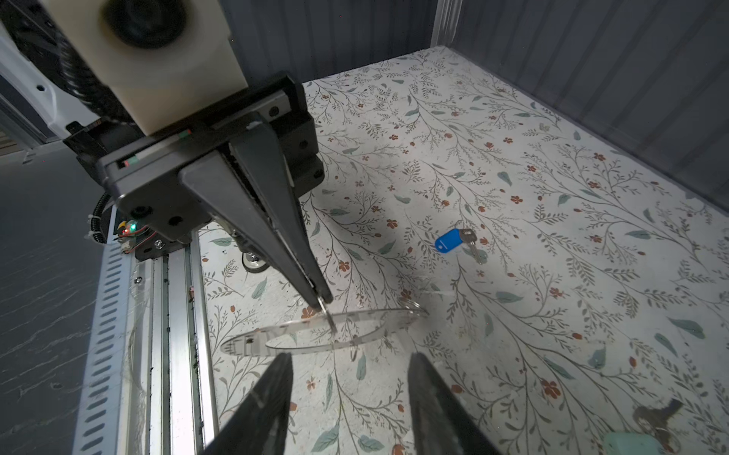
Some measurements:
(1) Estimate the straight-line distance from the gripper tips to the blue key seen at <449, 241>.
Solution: 11.9 inches
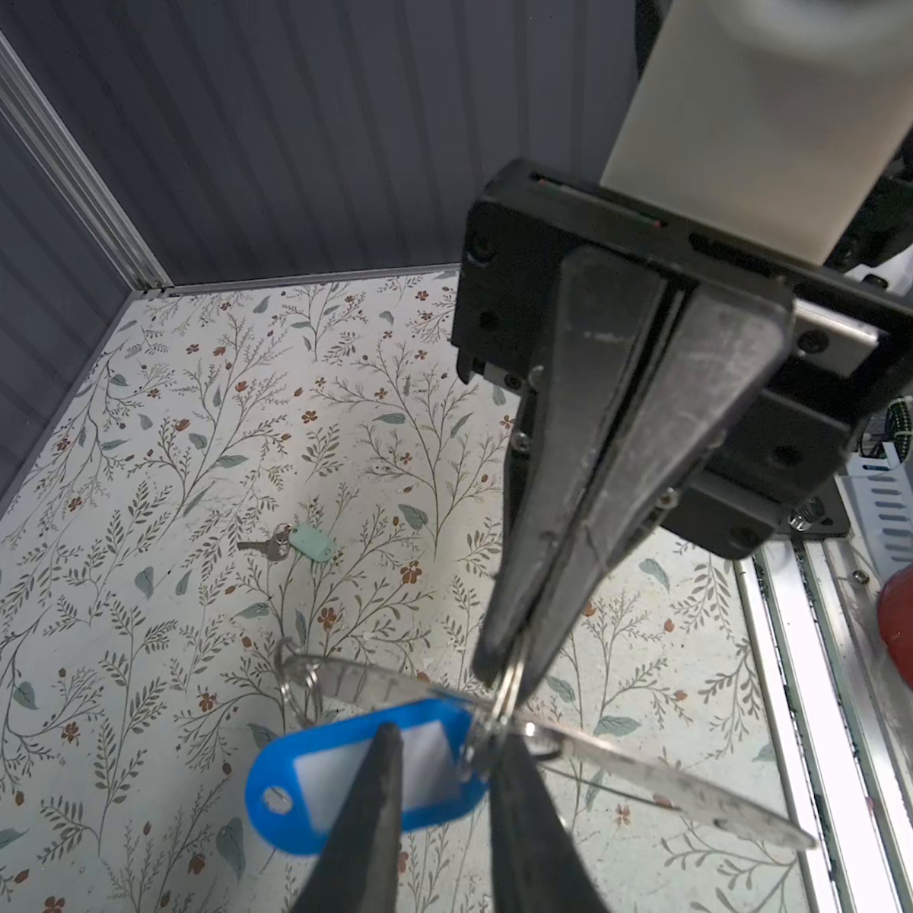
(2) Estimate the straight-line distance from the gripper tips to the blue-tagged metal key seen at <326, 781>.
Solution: 0.8 inches
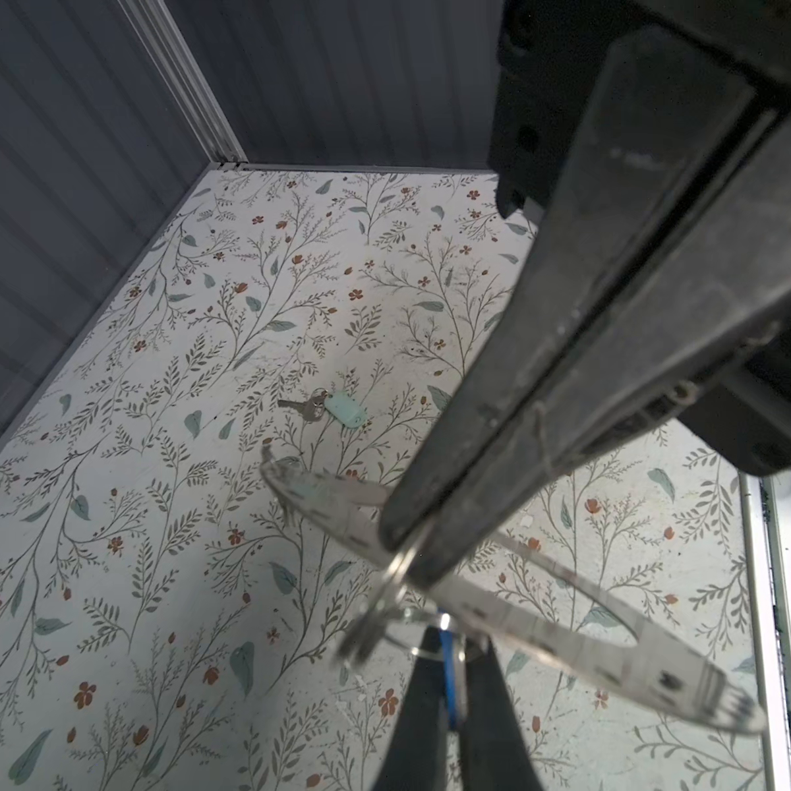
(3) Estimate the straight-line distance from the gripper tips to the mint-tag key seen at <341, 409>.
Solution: 14.0 inches
